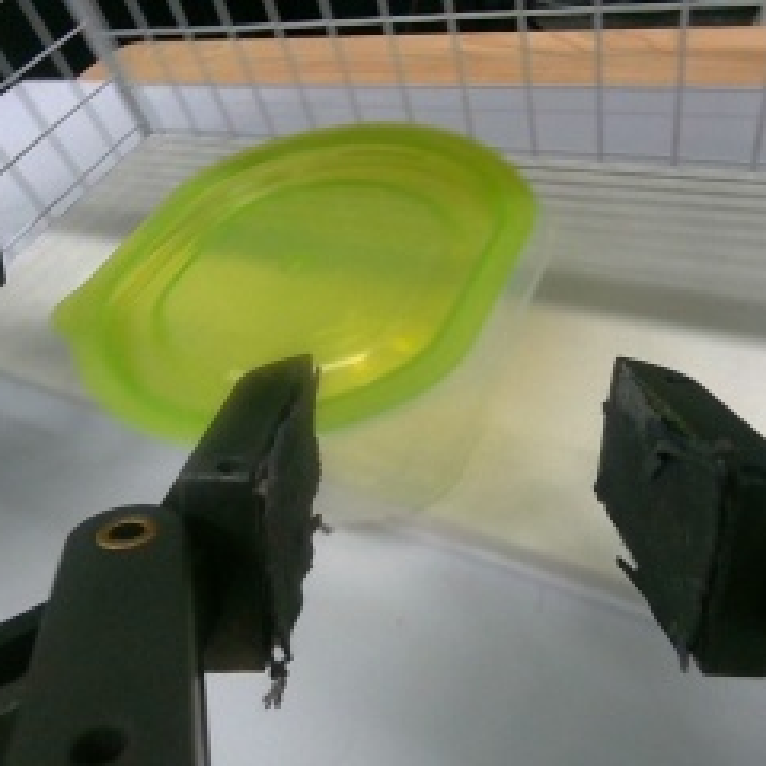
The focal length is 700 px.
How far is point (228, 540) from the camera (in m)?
0.07
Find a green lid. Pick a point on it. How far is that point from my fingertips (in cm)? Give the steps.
Where the fingertips would meet: at (446, 422), depth ≈ 11.2 cm
Green lid: at (333, 247), depth ≈ 17.3 cm
Forward = object depth - fingertip depth = 17.3 - 11.2 = 6.1 cm
Right of the fingertips ≈ -2.3 cm
Down from the fingertips ≈ -4.0 cm
Straight-line distance = √(forward² + right² + down²) = √(6.1² + (-2.3)² + (-4.0)²) = 7.6 cm
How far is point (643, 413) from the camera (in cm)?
9.2
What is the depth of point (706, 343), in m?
0.19
